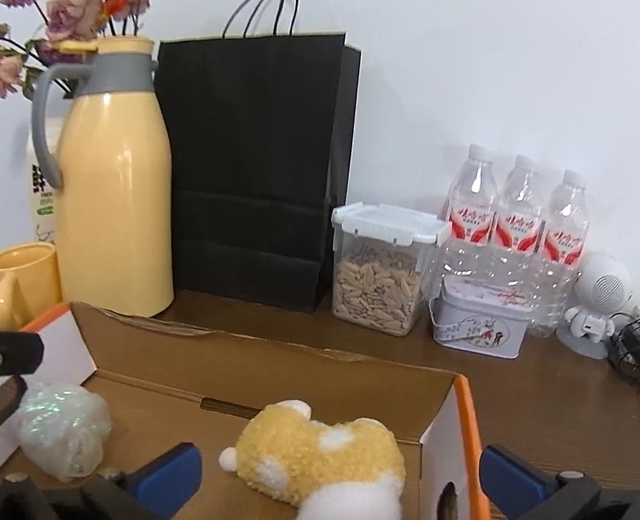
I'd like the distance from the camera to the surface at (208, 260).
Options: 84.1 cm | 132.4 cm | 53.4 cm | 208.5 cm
53.4 cm

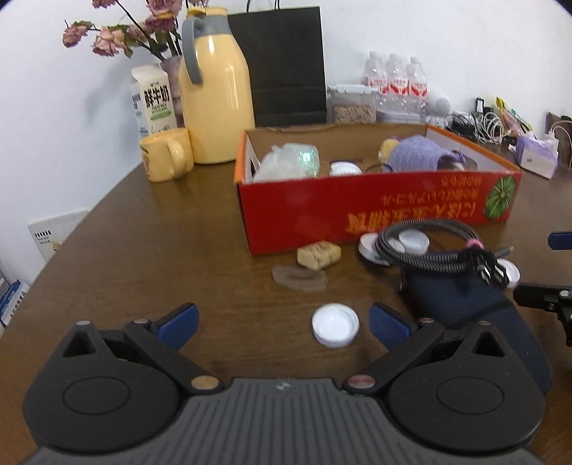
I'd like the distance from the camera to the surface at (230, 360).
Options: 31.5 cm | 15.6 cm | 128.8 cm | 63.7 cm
15.6 cm

